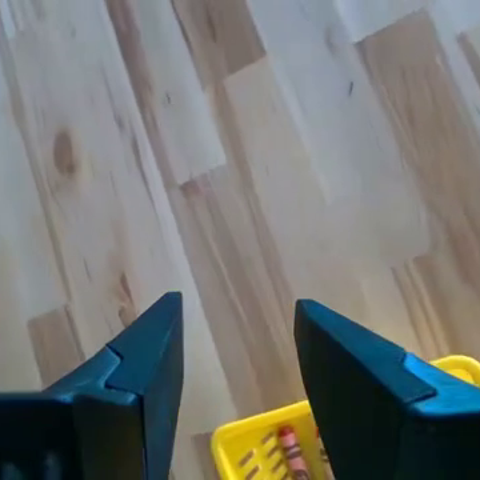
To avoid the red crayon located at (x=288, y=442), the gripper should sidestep left.
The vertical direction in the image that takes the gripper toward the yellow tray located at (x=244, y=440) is down.
